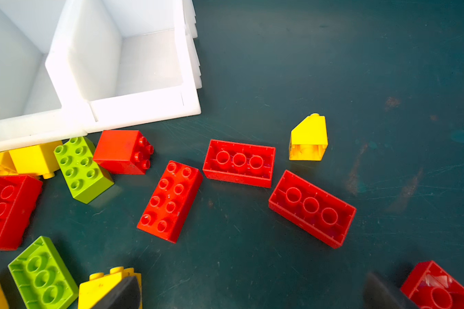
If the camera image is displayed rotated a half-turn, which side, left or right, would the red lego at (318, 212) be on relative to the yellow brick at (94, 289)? left
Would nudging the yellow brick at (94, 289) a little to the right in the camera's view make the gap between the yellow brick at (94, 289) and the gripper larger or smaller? smaller
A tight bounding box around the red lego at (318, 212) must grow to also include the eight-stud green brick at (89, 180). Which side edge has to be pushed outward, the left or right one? left
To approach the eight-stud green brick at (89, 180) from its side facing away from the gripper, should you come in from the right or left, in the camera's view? left
